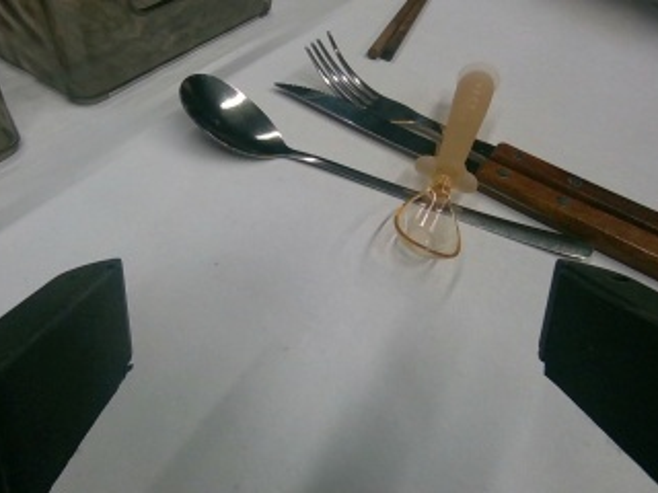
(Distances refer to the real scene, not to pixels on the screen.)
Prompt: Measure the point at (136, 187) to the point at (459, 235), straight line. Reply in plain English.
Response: That's roughly 13.2 cm.

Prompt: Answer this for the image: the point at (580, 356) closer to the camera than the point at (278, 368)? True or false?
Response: True

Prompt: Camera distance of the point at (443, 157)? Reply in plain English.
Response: About 19.5 cm.

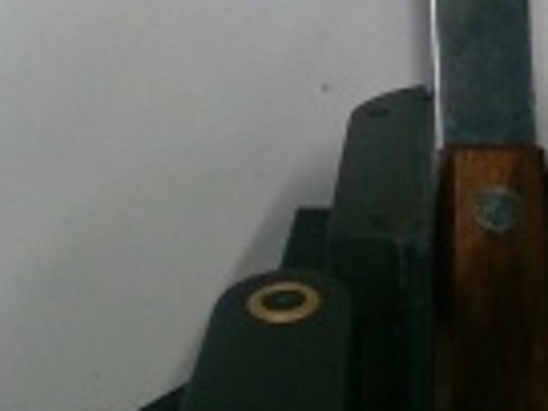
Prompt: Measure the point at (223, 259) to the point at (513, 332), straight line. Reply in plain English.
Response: That's roughly 4.1 cm.

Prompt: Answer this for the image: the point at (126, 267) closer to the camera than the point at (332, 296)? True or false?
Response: False

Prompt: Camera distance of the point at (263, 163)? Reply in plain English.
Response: About 11.6 cm.

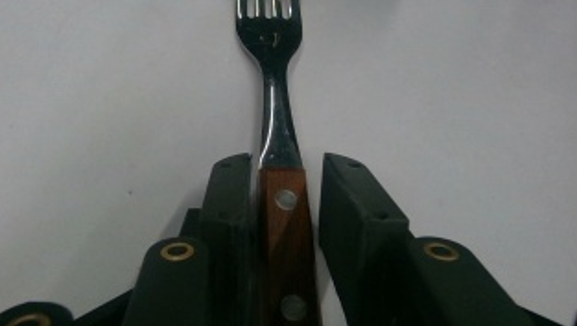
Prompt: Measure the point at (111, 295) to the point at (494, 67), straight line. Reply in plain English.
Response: That's roughly 14.6 cm.

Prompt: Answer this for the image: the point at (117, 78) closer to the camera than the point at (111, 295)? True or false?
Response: False

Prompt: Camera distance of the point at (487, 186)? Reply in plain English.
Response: About 12.6 cm.

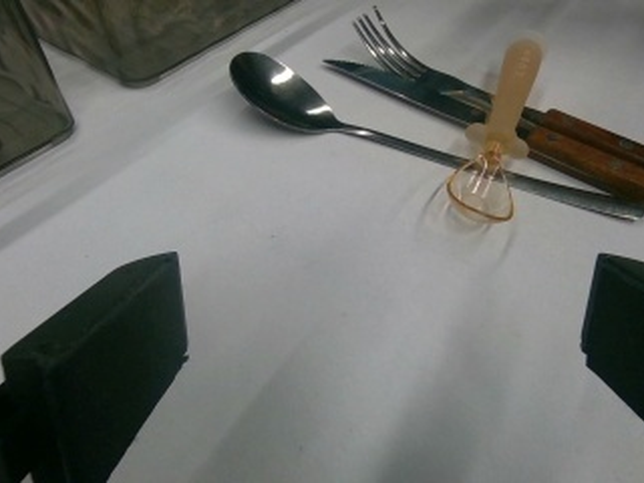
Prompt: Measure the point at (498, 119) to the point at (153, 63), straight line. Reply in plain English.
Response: That's roughly 15.8 cm.

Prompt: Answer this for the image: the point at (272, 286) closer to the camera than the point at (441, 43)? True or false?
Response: True

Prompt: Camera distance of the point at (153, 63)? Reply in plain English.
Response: About 20.6 cm.

